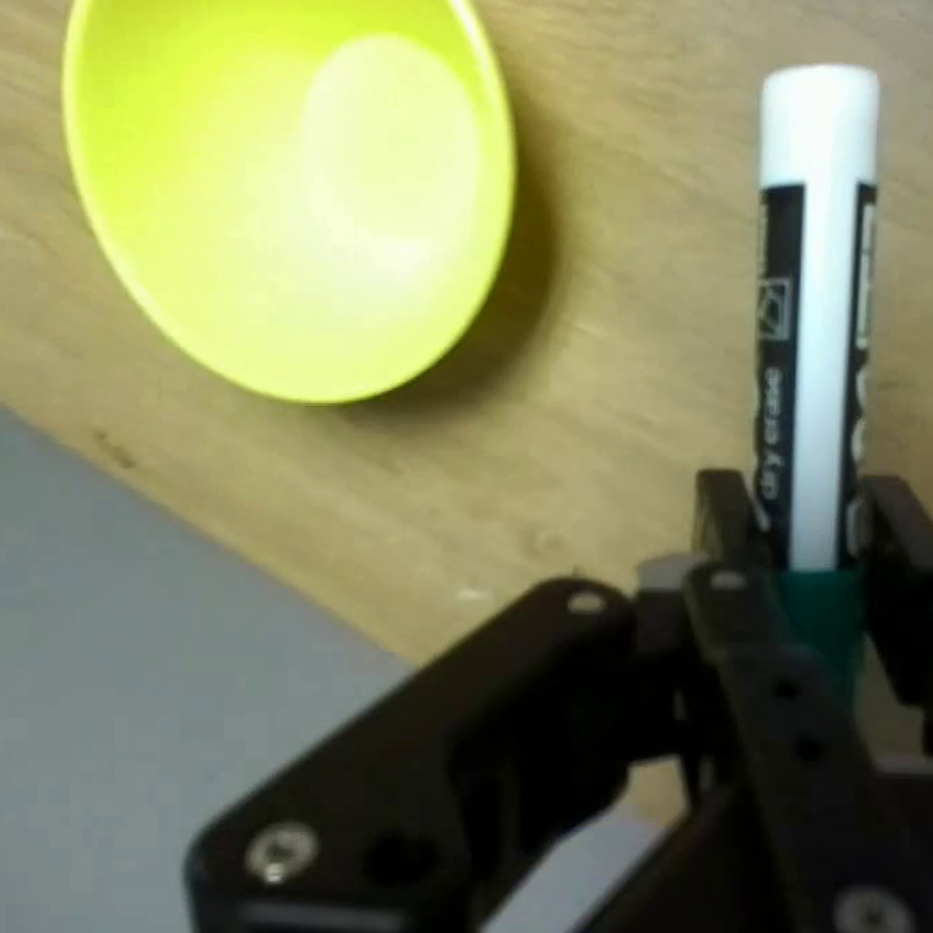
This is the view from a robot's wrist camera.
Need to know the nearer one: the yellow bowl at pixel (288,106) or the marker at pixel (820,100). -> The marker is closest.
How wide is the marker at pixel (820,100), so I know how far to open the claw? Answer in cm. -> My estimate is 1.6 cm.
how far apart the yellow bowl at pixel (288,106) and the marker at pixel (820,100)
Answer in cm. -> ~30.3 cm
